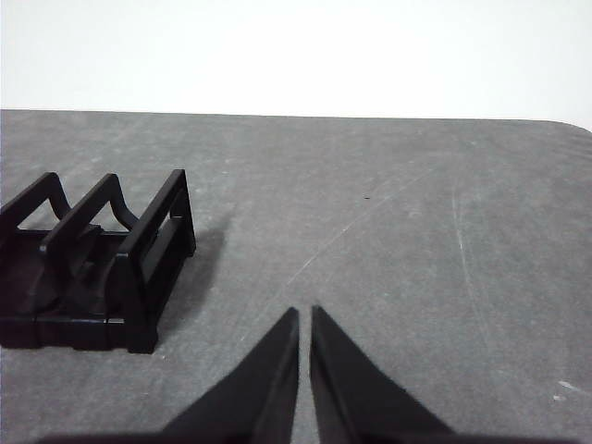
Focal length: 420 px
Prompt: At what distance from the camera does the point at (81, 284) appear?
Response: 27.5 cm.

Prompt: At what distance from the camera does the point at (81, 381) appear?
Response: 25.3 cm.

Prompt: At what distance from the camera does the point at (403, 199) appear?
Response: 46.0 cm.

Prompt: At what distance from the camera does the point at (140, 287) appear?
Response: 25.1 cm.

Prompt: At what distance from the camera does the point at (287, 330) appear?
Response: 10.3 cm.

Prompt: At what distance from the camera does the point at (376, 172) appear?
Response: 52.0 cm.

